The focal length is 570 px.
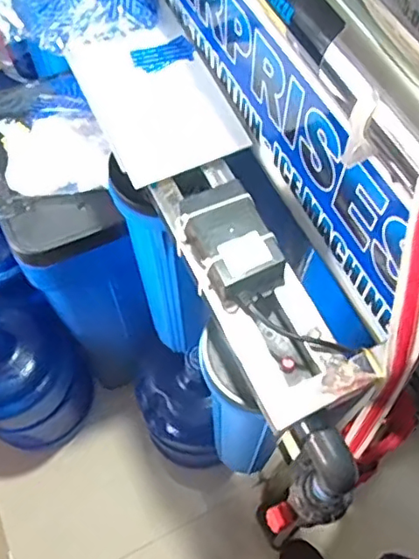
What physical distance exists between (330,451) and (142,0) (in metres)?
0.52

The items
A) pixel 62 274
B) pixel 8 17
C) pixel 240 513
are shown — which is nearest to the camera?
pixel 8 17

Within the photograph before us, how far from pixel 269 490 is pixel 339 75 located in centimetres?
118.7

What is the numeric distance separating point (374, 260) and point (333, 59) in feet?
0.53

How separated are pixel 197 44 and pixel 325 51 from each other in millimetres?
296

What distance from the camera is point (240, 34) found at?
0.51 metres

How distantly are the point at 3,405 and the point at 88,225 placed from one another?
504mm

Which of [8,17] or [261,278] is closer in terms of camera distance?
[261,278]

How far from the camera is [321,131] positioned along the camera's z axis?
0.45 m

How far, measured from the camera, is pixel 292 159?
1.690 ft

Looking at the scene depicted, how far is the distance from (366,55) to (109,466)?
4.371 ft

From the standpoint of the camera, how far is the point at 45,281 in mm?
881

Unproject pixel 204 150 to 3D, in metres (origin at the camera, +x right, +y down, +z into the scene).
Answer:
(-0.005, -0.133, 0.586)

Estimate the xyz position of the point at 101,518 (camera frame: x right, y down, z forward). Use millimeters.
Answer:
(-263, 582, 1453)

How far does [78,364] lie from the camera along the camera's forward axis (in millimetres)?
1360

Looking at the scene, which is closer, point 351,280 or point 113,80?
point 351,280

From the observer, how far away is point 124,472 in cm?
148.7

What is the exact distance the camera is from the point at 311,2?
367 millimetres

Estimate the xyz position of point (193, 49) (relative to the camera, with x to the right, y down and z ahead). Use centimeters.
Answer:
(-1.7, -25.7, 62.5)

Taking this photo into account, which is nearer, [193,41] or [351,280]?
[351,280]

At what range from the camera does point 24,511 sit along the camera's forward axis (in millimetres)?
1422

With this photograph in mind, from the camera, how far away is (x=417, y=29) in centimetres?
40.9

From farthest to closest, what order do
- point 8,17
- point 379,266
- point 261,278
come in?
1. point 8,17
2. point 261,278
3. point 379,266
